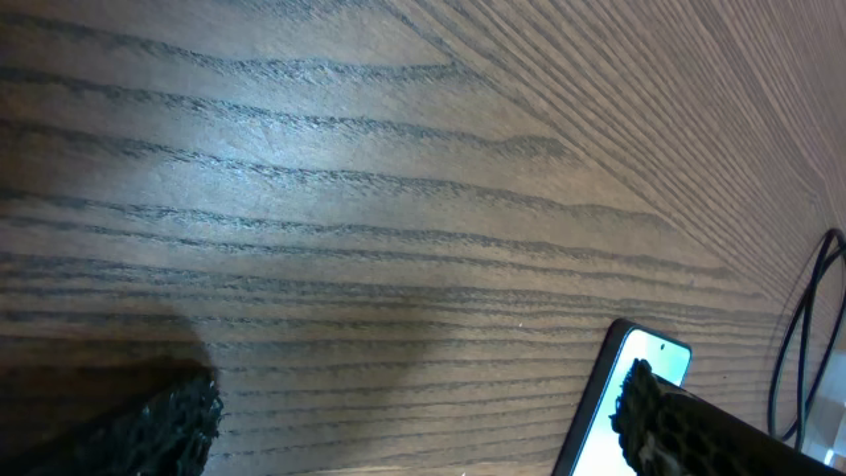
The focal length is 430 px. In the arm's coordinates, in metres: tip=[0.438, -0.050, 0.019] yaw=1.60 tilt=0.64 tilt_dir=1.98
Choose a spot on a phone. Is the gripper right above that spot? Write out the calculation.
Phone: at (591, 451)
Where the gripper would land: (361, 341)
Gap right in the picture ≈ 0.108 m
Gap up in the picture ≈ -0.080 m
Picture right, in the arm's axes = (cos(yaw), sin(yaw)) = (cos(1.60), sin(1.60)) = (-0.029, 1.000)
Picture up, in the arm's axes = (-sin(yaw), cos(yaw)) = (-1.000, -0.029)
Move = gap right · picture right + gap up · picture up = 0.108 · (-0.029, 1.000) + (-0.080) · (-1.000, -0.029) = (0.077, 0.110) m
New position = tip + move = (0.438, -0.050) + (0.077, 0.110) = (0.515, 0.060) m
Distance to move = √(0.077² + 0.110²) = 0.134 m
Lined up (within 0.02 m)? 0.134 ≥ 0.02, so no
